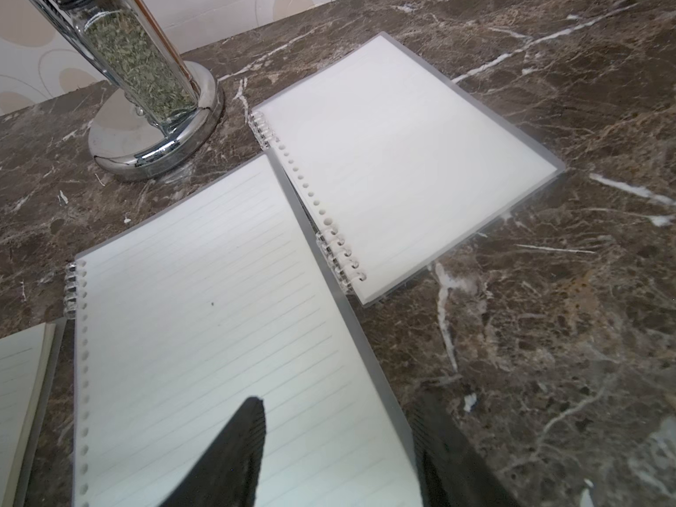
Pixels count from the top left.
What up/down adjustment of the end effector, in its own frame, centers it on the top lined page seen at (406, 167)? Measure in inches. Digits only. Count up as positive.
1.4
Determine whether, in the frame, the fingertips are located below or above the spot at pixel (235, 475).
above
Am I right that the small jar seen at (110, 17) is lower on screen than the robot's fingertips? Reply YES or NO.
NO
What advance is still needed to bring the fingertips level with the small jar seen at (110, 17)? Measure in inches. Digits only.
7.4
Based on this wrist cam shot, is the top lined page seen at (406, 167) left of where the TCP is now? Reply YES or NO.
NO
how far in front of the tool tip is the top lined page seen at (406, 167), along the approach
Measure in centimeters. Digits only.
15.7
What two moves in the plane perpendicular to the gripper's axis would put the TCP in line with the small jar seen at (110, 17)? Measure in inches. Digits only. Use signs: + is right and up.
-6.5, 5.0
